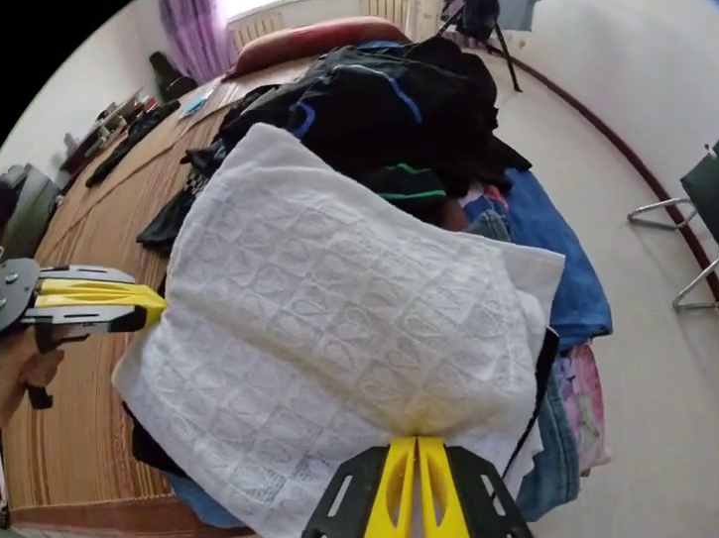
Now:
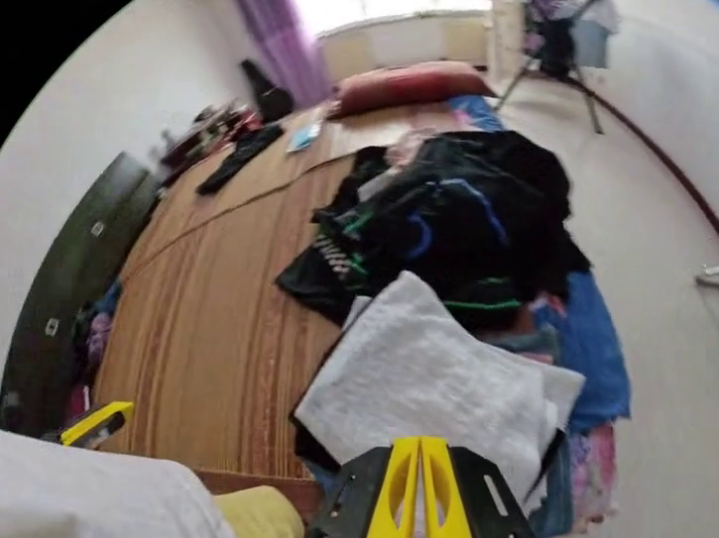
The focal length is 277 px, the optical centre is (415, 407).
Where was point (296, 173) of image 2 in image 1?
[181, 133]
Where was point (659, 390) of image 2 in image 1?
hidden
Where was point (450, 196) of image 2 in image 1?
[344, 75]
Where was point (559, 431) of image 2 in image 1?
[549, 335]
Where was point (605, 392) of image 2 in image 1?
[580, 296]
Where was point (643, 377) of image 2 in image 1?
hidden
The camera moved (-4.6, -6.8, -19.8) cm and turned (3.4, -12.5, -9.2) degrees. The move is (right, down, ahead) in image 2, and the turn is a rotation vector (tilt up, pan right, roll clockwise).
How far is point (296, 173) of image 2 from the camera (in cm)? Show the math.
In image 1: (181, 133)
Lens distortion: too large to triangulate
Depth ≈ 85.1 cm
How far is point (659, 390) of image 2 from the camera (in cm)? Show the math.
In image 1: hidden, so can't triangulate
Depth ≈ 119.1 cm
